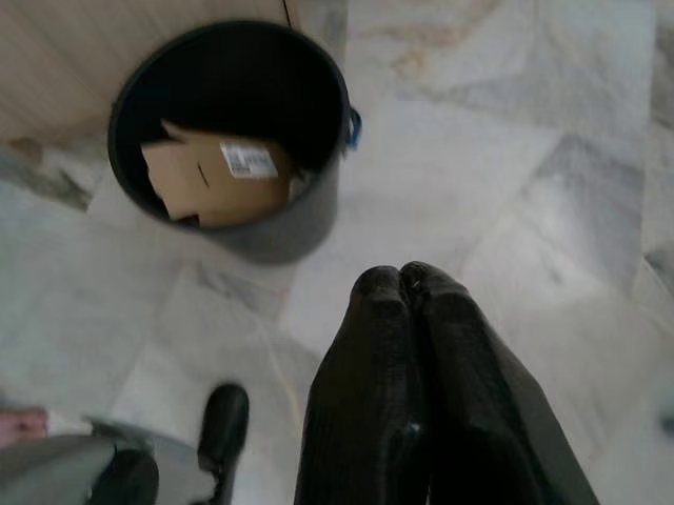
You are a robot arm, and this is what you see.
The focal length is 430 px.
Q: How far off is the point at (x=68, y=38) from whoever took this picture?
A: 62.8 centimetres
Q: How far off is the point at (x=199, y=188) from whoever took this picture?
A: 56.6 centimetres
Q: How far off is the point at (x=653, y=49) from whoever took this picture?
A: 81.5 centimetres
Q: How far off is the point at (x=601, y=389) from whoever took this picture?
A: 68.2 centimetres
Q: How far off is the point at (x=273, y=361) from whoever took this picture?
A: 71.9 centimetres
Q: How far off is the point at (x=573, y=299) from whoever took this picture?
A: 71.5 centimetres
